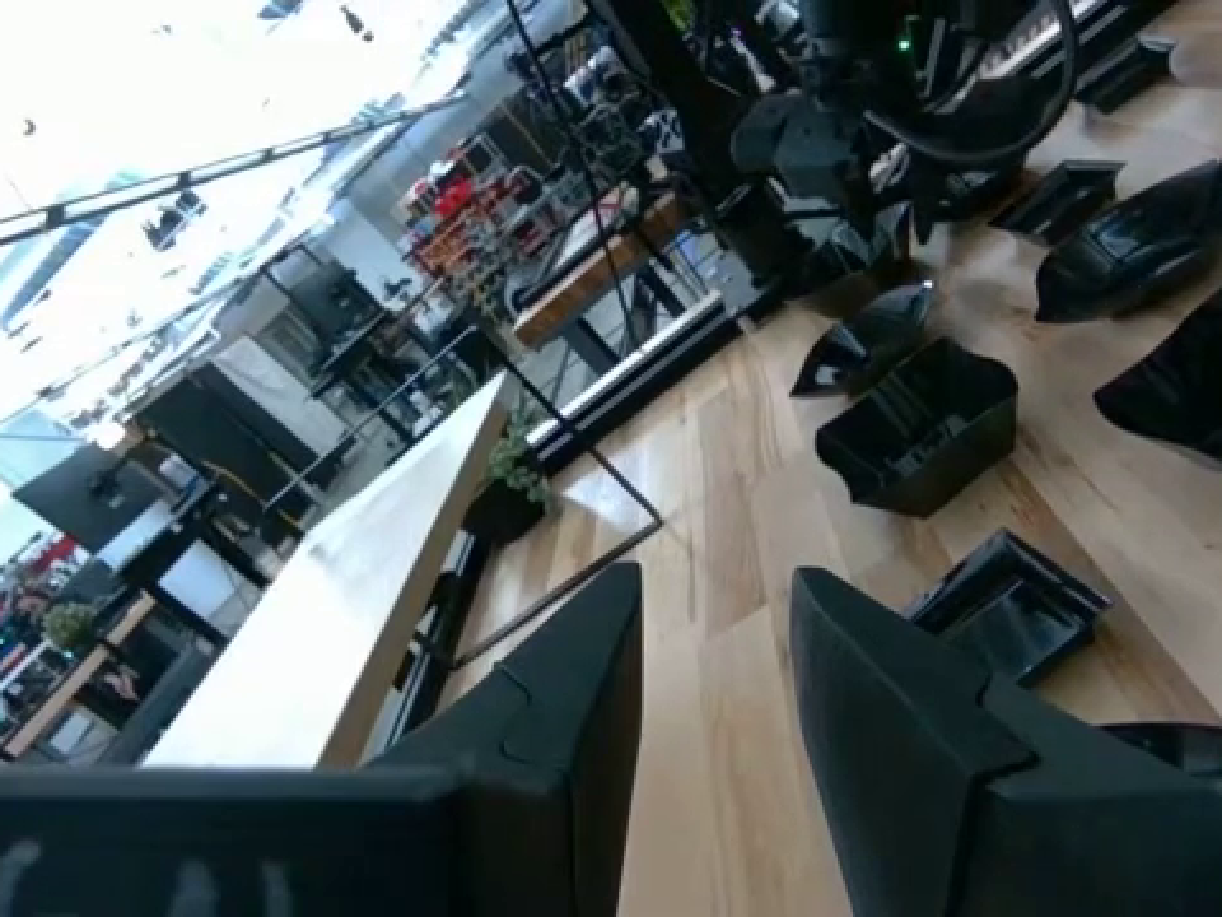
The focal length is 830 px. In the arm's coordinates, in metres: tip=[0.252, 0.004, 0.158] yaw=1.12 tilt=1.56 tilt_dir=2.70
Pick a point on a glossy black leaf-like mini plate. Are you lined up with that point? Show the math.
Glossy black leaf-like mini plate: at (1144, 250)
Where the gripper would land, going straight down: below the image
Error right in the image ~ 0.187 m
Error up in the image ~ 0.323 m
Image right, in the arm's axes = (cos(yaw), sin(yaw)) = (cos(1.12), sin(1.12)) = (0.436, 0.900)
Image up, in the arm's axes = (-sin(yaw), cos(yaw)) = (-0.900, 0.436)
Move = error right * image right + error up * image up = 0.187 * (0.436, 0.900) + 0.323 * (-0.900, 0.436) = (-0.209, 0.309) m
New position = tip + move = (0.252, 0.004) + (-0.209, 0.309) = (0.043, 0.313) m
Length of the move = sqrt((-0.209)**2 + 0.309**2) = 0.373 m
Lined up (within 0.02 m)? 0.373 >= 0.02, so no
